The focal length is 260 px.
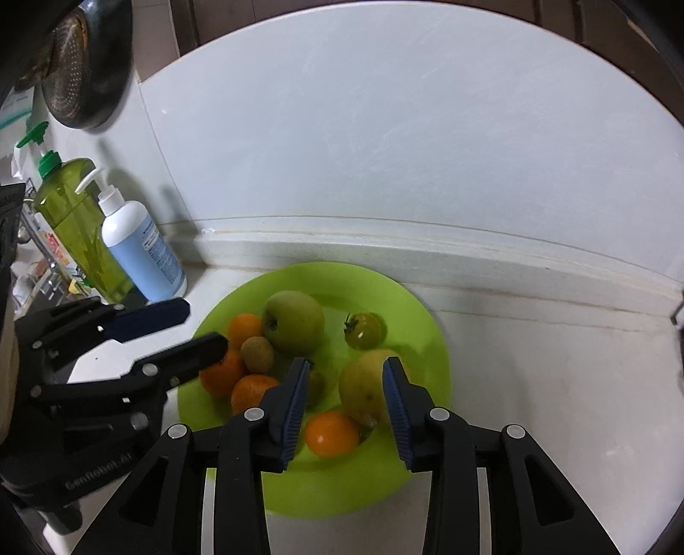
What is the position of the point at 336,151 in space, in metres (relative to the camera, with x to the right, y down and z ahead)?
(-0.007, -0.111, 0.184)

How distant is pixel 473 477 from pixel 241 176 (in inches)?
10.41

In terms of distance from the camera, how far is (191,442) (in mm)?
60

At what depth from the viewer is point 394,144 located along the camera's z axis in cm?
16.9

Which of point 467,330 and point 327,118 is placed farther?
point 467,330

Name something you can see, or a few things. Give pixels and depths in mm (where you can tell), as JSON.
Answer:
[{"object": "strainer", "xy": [73, 64]}, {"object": "brown kiwi", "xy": [257, 353], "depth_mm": 177}, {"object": "lime green plate", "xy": [342, 282], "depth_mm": 243}, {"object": "green apple", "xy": [293, 320], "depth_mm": 184}, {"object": "green bottle", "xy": [81, 239]}, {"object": "yellow-green mango", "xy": [363, 390], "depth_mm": 142}]

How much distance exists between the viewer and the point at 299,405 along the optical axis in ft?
0.303

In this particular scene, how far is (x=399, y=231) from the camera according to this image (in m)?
0.227

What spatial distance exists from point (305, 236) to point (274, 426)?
0.670 feet

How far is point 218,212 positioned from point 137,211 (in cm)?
9.4

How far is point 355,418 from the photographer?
0.148 meters

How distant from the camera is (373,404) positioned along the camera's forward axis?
0.138 metres

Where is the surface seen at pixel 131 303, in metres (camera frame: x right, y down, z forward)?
(-0.276, 0.012, 0.258)

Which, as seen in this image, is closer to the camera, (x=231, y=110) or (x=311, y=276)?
(x=231, y=110)

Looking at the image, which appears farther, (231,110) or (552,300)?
(552,300)

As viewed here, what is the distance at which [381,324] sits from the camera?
21.5 centimetres

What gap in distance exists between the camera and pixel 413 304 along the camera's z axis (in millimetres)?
214

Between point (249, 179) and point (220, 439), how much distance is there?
22.3 centimetres
